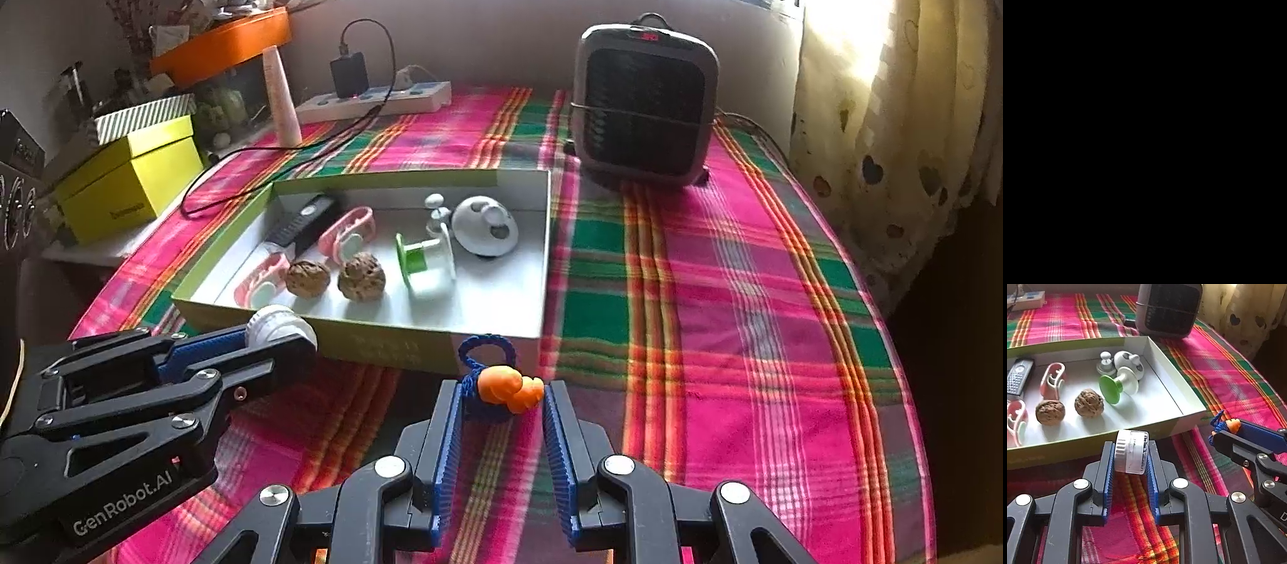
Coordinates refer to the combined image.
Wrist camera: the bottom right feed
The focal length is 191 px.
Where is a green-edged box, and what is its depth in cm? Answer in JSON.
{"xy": [1074, 451], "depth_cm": 14.6}
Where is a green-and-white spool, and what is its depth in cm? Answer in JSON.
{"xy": [1117, 386], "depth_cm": 19.3}
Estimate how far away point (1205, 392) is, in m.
0.262
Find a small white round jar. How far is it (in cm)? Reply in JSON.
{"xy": [1132, 451], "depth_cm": 10.3}
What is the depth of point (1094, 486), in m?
0.077
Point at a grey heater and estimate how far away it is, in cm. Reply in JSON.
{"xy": [1168, 307], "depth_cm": 30.7}
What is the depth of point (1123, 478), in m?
0.157
